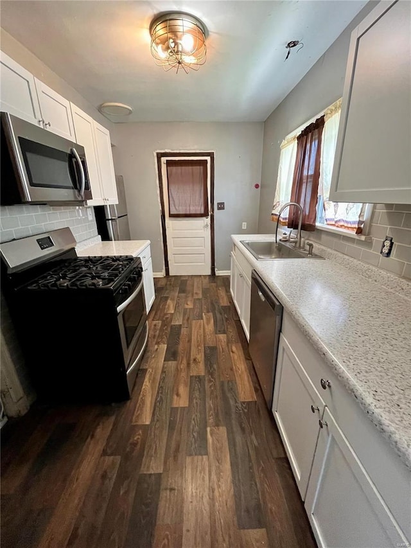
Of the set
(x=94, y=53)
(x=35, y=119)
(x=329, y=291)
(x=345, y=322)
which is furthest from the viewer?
(x=94, y=53)

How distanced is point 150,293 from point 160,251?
134 centimetres

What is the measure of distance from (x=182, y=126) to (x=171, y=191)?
0.97 m

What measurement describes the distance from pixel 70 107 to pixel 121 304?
1668 millimetres

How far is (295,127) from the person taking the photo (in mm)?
2389

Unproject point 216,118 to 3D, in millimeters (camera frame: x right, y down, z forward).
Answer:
(168, -2324, 3254)

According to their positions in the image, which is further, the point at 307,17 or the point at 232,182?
the point at 232,182

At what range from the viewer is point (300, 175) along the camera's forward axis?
217 cm

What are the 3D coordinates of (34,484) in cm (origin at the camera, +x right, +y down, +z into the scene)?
(-90, 110, 114)

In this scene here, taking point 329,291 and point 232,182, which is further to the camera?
point 232,182

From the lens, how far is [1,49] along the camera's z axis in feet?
5.05

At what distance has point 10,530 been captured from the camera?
38.5 inches

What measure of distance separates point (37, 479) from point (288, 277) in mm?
1789

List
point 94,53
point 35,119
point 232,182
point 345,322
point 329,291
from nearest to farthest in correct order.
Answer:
point 345,322, point 329,291, point 35,119, point 94,53, point 232,182

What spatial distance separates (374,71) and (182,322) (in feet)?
7.98

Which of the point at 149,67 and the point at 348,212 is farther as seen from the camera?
the point at 149,67

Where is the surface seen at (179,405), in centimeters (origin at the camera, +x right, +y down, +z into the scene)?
(-19, 95, 157)

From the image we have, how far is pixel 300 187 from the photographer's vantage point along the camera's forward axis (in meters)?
2.18

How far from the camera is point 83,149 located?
5.85ft

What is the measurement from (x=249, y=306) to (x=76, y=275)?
142 centimetres

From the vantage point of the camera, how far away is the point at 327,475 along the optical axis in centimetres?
77

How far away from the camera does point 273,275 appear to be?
139cm

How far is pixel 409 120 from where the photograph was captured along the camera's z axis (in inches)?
30.8
